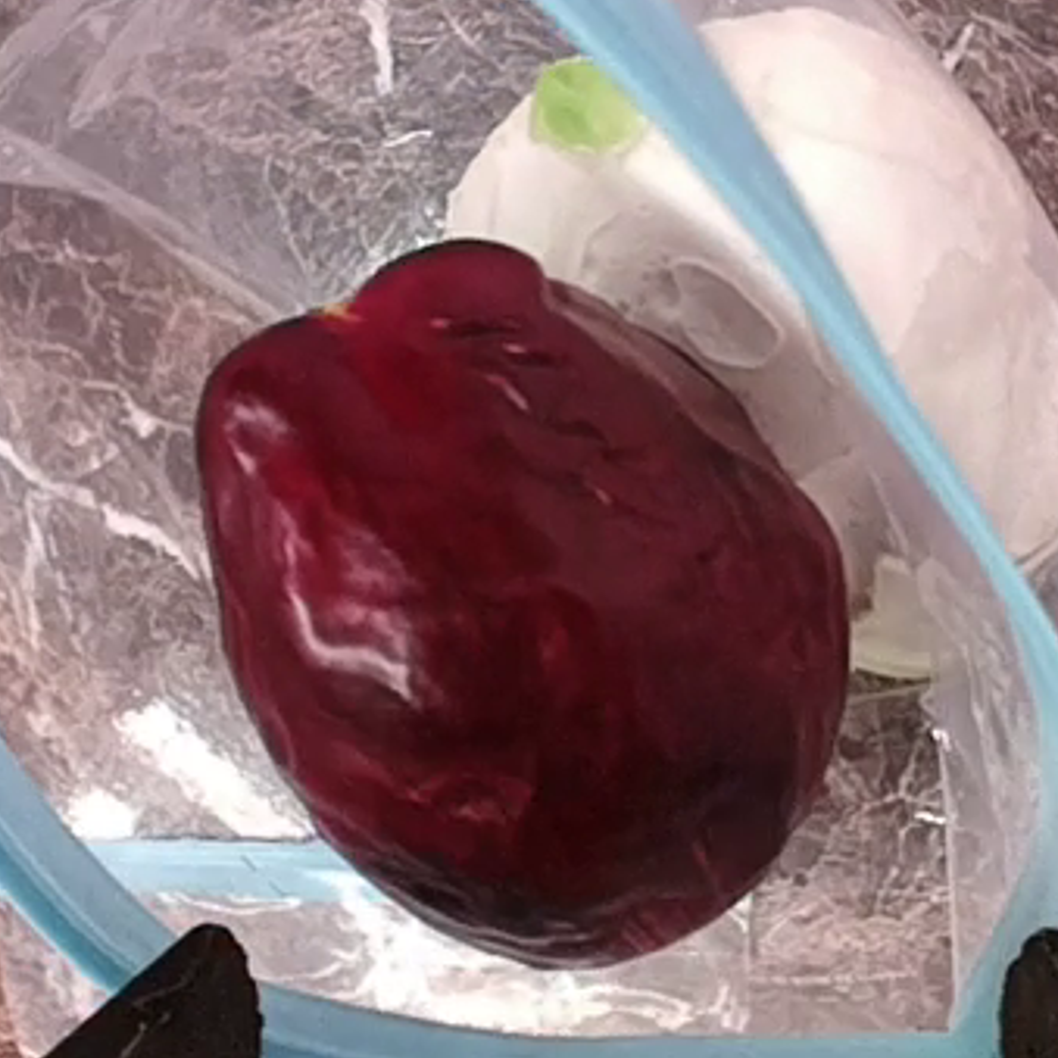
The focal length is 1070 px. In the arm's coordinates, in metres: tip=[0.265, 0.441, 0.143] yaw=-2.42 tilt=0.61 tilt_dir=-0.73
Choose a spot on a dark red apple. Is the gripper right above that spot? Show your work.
Dark red apple: pixel (535, 607)
Spot straight below the gripper: (639, 964)
Gap right in the image ≈ -0.008 m
Gap up in the image ≈ 0.038 m
Image right, in the arm's axes = (cos(yaw), sin(yaw)) = (cos(-2.42), sin(-2.42)) = (-0.751, -0.661)
Image up, in the arm's axes = (-sin(yaw), cos(yaw)) = (0.661, -0.751)
Move = gap right · image right + gap up · image up = -0.008 · (-0.751, -0.661) + 0.038 · (0.661, -0.751) = (0.031, -0.023) m
New position = tip + move = (0.265, 0.441) + (0.031, -0.023) = (0.296, 0.418) m
Distance to move = √(0.031² + (-0.023)²) = 0.039 m
Lined up (within 0.02 m)? 0.039 ≥ 0.02, so no
